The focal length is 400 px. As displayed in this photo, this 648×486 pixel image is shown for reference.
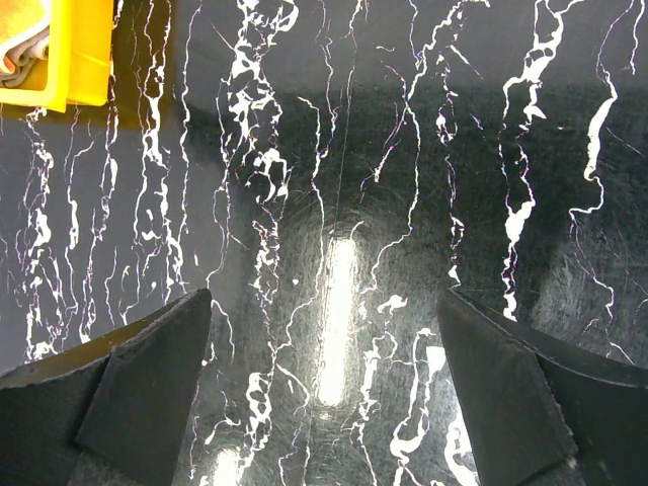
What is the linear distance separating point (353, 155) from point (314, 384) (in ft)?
0.60

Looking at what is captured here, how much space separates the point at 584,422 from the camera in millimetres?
65

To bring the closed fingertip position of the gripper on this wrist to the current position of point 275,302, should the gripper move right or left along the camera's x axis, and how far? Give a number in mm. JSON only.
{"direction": "left", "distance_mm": 42}

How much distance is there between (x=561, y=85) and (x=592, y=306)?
0.452 ft

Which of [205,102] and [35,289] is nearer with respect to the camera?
[205,102]

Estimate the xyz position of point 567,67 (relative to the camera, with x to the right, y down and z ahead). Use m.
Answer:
(0.147, -0.110, 0.240)

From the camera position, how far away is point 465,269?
271 millimetres

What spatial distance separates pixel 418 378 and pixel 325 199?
15.0 cm

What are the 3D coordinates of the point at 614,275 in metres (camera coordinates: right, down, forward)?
(0.173, 0.017, 0.238)

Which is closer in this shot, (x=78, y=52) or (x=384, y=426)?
(x=384, y=426)

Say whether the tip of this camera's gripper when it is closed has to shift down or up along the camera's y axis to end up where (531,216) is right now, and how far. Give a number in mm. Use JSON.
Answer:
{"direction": "up", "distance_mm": 39}

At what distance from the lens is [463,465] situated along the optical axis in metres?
0.28

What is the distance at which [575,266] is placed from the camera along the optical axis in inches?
9.66

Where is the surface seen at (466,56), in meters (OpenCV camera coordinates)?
(0.092, -0.127, 0.262)

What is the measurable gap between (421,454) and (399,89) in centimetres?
26.6

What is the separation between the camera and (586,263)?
0.24m

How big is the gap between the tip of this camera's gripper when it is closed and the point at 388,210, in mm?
154

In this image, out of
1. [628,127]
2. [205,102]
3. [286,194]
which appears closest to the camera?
[628,127]

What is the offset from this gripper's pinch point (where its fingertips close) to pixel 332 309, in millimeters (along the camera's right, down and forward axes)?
(5, 29, 162)

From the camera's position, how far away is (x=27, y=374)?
0.07 metres

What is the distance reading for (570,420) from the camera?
69mm

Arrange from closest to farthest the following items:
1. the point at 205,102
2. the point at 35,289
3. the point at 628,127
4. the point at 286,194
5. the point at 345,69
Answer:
the point at 628,127 → the point at 345,69 → the point at 286,194 → the point at 205,102 → the point at 35,289

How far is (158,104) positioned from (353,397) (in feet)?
1.02

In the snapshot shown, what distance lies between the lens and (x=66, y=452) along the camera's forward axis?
0.07 m

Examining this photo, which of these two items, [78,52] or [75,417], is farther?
[78,52]

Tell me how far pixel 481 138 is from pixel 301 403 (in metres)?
0.25

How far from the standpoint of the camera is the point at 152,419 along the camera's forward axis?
0.328 feet
